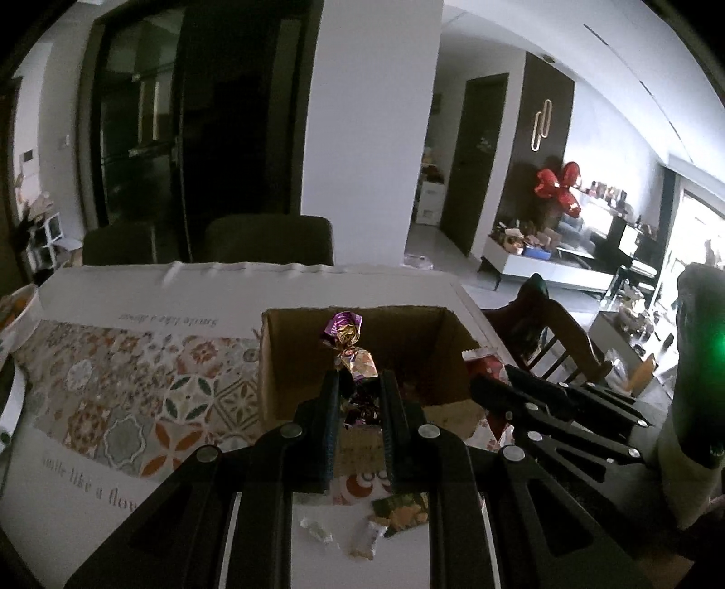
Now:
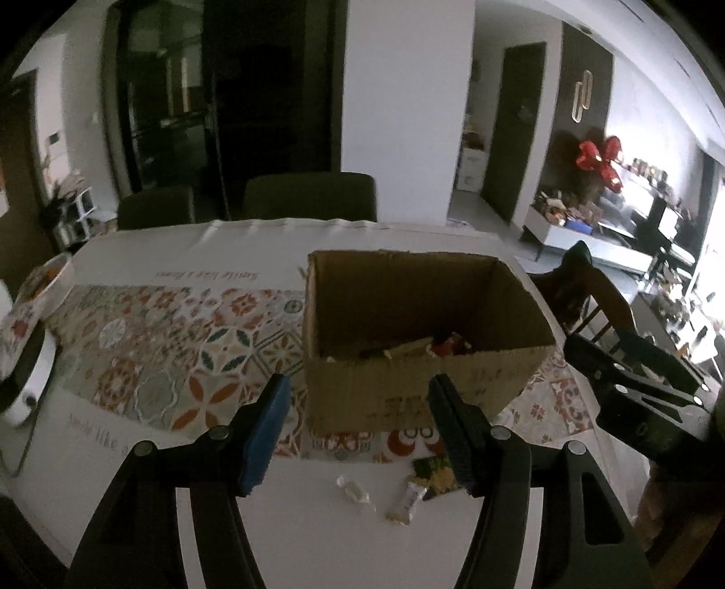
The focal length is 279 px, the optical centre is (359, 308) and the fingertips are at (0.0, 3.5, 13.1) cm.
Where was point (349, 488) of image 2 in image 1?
[312, 529]
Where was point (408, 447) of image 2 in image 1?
[366, 489]
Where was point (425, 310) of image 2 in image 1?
[376, 360]
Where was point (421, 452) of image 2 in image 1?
[379, 493]
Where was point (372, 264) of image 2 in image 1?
[323, 320]
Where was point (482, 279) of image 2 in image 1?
[431, 330]
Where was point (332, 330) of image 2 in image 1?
[288, 381]
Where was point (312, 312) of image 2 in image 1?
[266, 367]
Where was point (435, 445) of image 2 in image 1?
[392, 486]
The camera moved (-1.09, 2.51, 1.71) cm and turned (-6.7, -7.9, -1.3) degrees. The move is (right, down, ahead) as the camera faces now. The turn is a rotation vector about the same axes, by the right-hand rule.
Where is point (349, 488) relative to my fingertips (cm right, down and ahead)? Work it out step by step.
In image 1: (312, 529)
Lens distortion: too large to triangulate
Estimated depth ≈ 24.3 cm
Right of the camera ≈ -1.0 cm
Down from the camera ≈ 18.5 cm
Offset = (right, down, depth) - fingertips = (-1.0, 18.5, 24.3) - (0.0, 3.5, 13.1) = (-1.0, 15.0, 11.2) cm
Would the fingertips close on that exact spot? no
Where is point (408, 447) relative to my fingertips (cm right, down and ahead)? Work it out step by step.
In image 1: (366, 489)
Lens distortion: too large to triangulate
Estimated depth ≈ 28.6 cm
Right of the camera ≈ 5.6 cm
Down from the camera ≈ 15.9 cm
Offset = (right, down, depth) - fingertips = (5.6, 15.9, 28.6) - (0.0, 3.5, 13.1) = (5.6, 12.4, 15.5) cm
Would the fingertips close on that exact spot? no
